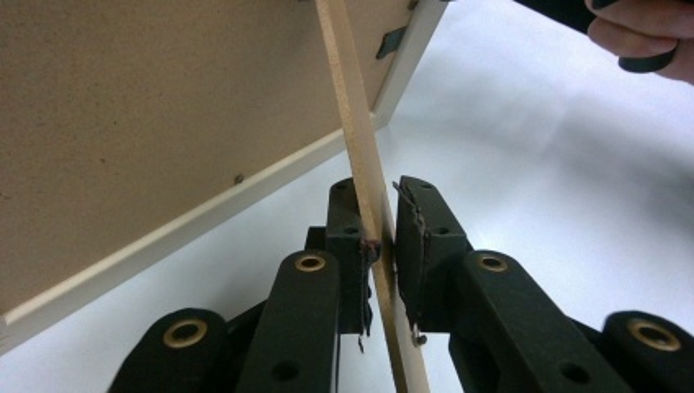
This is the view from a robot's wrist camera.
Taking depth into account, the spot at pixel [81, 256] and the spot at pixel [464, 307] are 15 centimetres apart.
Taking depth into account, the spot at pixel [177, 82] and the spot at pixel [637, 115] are 39 centimetres apart.
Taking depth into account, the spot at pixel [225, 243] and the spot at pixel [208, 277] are 2 centimetres apart.
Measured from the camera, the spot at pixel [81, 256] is 14 centimetres away.
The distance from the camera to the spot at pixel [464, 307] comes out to 7 centimetres.
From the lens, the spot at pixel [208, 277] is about 18 centimetres away.
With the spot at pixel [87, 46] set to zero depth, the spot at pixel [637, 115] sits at 23 centimetres.
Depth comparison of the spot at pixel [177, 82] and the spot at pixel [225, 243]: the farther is the spot at pixel [225, 243].
